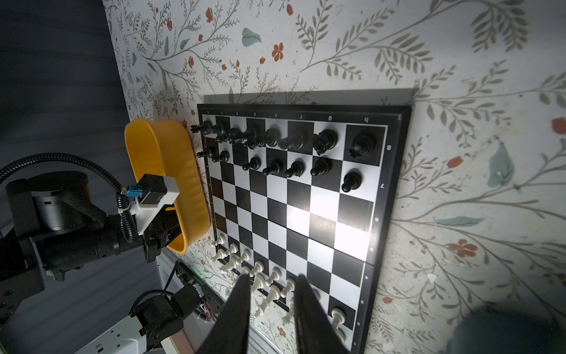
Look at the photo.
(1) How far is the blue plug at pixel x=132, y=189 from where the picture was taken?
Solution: Roughly 26.4 cm from the viewpoint.
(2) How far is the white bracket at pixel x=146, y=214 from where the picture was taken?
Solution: Roughly 29.6 cm from the viewpoint.
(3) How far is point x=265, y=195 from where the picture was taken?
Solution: Roughly 26.6 cm from the viewpoint.
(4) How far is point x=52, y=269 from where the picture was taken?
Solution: Roughly 26.0 cm from the viewpoint.
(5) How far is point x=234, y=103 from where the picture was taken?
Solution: Roughly 28.1 cm from the viewpoint.
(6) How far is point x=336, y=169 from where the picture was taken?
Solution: Roughly 19.6 cm from the viewpoint.
